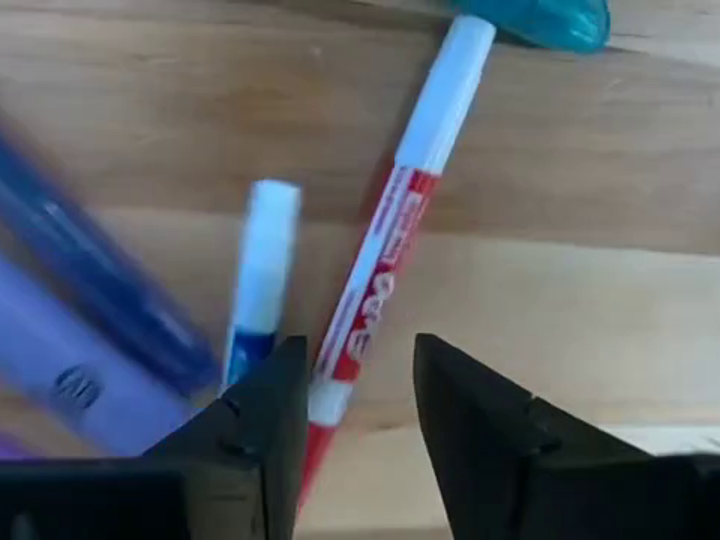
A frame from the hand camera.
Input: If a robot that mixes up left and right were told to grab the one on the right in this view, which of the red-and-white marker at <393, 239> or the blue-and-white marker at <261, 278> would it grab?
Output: The blue-and-white marker
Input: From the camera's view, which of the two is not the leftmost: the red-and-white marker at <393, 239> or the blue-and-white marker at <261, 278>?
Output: The red-and-white marker
